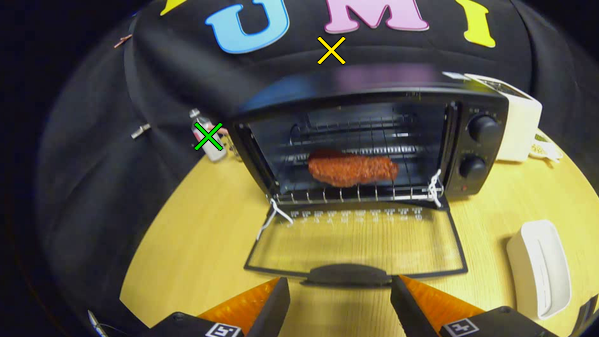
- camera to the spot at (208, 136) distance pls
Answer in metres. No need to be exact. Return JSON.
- {"estimate_m": 0.53}
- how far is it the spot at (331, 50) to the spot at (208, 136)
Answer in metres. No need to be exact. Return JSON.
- {"estimate_m": 0.49}
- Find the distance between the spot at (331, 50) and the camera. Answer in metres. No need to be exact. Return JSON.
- {"estimate_m": 0.59}
